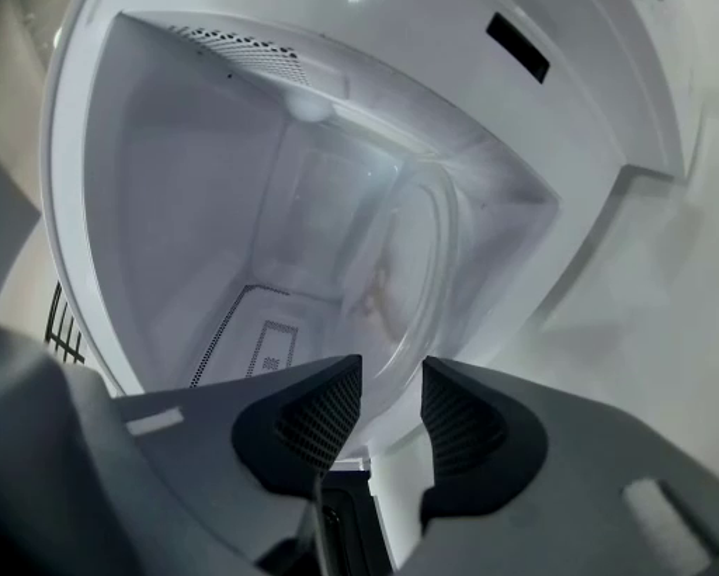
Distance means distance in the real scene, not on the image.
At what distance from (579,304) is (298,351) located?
342mm

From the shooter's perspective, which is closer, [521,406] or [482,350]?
[521,406]

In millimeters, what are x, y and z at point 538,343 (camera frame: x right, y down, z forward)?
(96, 34, 92)

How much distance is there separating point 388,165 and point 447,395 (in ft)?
0.971

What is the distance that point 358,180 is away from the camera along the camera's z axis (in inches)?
11.51

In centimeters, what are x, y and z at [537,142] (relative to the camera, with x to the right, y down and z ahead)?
(5.6, -4.5, 4.4)

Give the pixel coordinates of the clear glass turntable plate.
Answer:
(398, 263)

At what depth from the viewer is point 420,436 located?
16.6 cm

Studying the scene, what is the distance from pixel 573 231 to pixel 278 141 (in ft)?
1.058

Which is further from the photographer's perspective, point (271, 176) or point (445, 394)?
point (271, 176)

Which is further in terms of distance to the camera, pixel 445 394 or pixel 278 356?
pixel 278 356

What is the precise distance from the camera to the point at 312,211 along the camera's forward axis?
0.321 m

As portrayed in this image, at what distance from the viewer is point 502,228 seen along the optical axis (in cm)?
8.6

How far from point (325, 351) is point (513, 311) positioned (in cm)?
30.0

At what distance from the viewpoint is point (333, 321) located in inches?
14.86

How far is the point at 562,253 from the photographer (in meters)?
0.069

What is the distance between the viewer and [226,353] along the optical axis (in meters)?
0.259

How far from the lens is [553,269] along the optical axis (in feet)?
0.239
